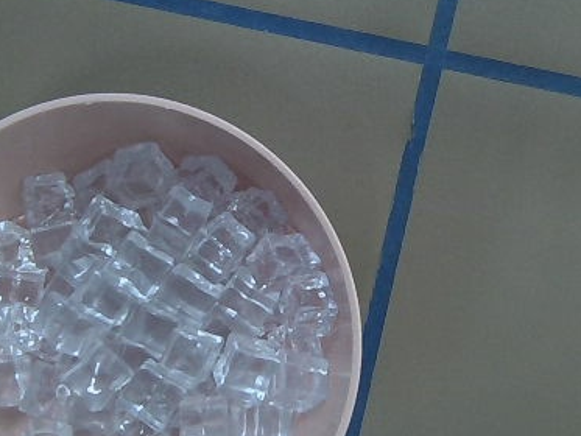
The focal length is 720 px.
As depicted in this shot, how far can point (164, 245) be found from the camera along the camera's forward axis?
0.330 metres

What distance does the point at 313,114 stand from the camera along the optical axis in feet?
1.261

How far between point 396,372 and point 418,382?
0.041ft

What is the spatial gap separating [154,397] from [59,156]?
12.0 cm

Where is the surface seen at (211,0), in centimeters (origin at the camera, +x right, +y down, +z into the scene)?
(-4.2, -11.5, 39.0)

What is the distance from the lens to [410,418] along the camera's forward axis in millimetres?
376

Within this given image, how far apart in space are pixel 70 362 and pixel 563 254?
0.827ft

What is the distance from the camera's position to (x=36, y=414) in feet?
1.122

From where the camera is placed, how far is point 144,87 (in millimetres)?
392

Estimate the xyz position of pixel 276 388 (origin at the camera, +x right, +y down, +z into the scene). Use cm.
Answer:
(-0.6, 7.8, 32.6)

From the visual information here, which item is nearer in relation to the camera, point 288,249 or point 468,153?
point 288,249

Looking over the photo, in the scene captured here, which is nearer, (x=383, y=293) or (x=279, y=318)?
(x=279, y=318)

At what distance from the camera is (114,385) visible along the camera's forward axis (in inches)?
13.17

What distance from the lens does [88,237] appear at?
1.118ft

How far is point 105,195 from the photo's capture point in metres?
0.342

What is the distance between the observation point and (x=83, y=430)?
1.120ft

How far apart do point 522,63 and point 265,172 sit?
0.522 ft

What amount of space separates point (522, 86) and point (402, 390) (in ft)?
0.564

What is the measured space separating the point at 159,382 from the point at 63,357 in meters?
0.046

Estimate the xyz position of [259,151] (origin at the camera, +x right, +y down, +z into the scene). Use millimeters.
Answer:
(-12, -26, 289)
